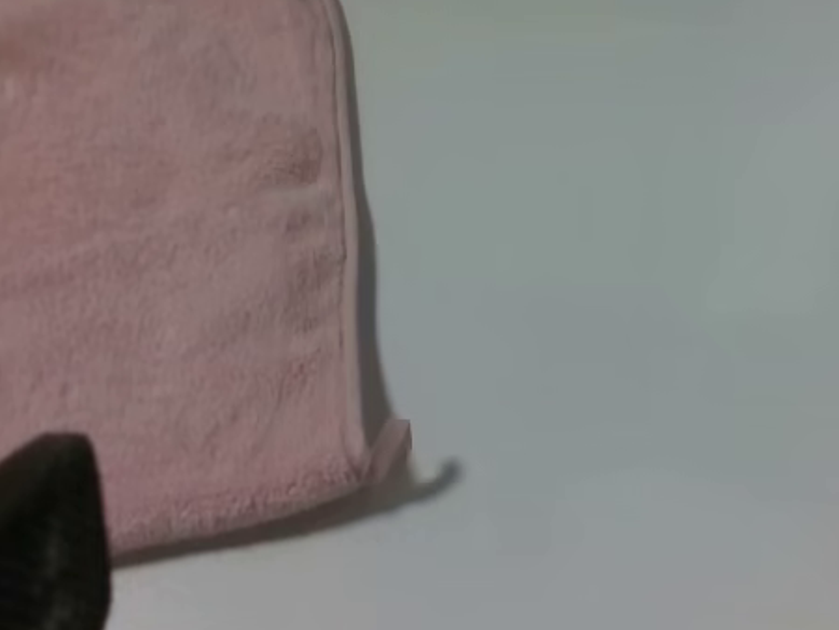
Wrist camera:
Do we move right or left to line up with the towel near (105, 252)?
I'd say left.
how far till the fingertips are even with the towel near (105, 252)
It's 12.4 in.
